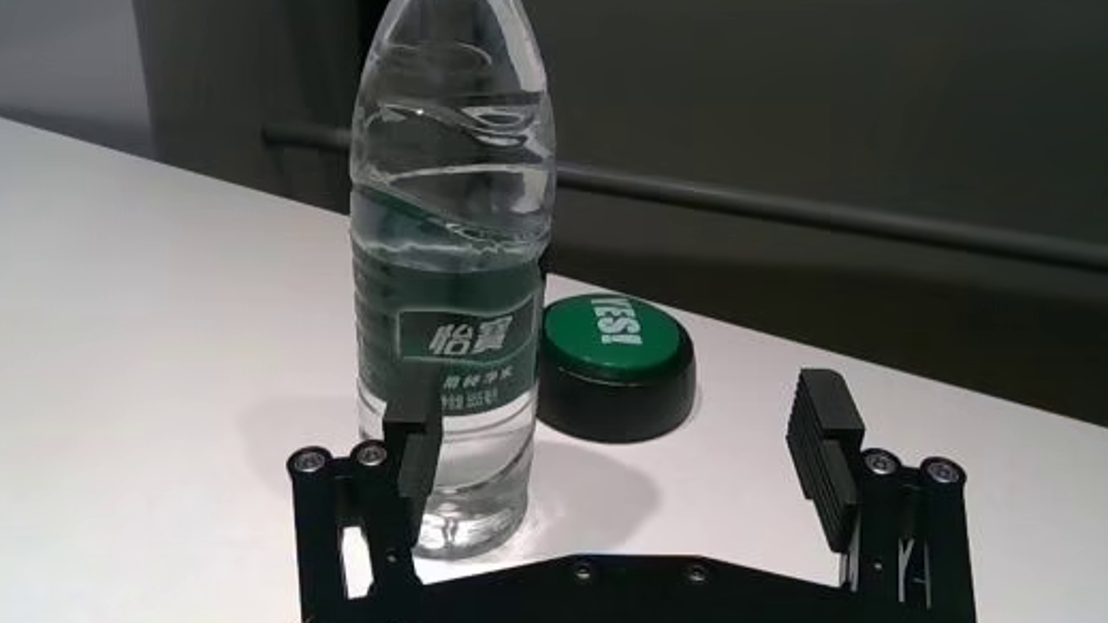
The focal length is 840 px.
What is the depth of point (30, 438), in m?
0.334
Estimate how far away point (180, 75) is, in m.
0.627
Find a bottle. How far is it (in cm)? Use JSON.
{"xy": [455, 169], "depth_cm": 22.9}
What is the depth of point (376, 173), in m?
0.231
